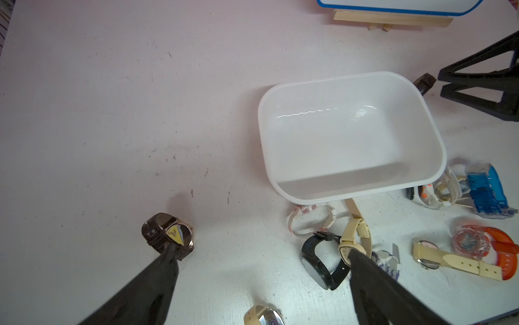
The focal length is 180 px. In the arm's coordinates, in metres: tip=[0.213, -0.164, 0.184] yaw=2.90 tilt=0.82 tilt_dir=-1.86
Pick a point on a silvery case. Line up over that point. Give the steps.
Silvery case: at (424, 83)
Going straight down, the gripper lands at: (253, 242)
Gap right in the picture: about 0.274 m
Gap up in the picture: about 0.224 m
Picture right, in the arm's axes = (cos(yaw), sin(yaw)) = (cos(2.90), sin(2.90)) = (-0.971, 0.239)
Picture up, in the arm's axes = (-sin(yaw), cos(yaw)) = (-0.239, -0.971)
Move = gap right * picture right + gap up * picture up = 0.274 * (-0.971, 0.239) + 0.224 * (-0.239, -0.971) = (-0.320, -0.152) m
Goal = tip + move = (0.213, -0.164) + (-0.320, -0.152) = (-0.107, -0.316) m
Length of the move = sqrt((-0.320)^2 + (-0.152)^2) = 0.354 m
Lined up to begin with (within 0.02 m)? 0.354 >= 0.02, so no
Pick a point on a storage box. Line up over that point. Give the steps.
Storage box: at (336, 140)
Going straight down, the gripper lands at: (253, 242)
Gap right in the picture: about 0.139 m
Gap up in the picture: about 0.147 m
Picture right, in the arm's axes = (cos(yaw), sin(yaw)) = (cos(2.90), sin(2.90)) = (-0.971, 0.239)
Picture up, in the arm's axes = (-sin(yaw), cos(yaw)) = (-0.239, -0.971)
Move = gap right * picture right + gap up * picture up = 0.139 * (-0.971, 0.239) + 0.147 * (-0.239, -0.971) = (-0.170, -0.110) m
Goal = tip + move = (0.213, -0.164) + (-0.170, -0.110) = (0.043, -0.274) m
Length of the move = sqrt((-0.170)^2 + (-0.110)^2) = 0.202 m
Lined up to begin with (within 0.02 m)? 0.202 >= 0.02, so no
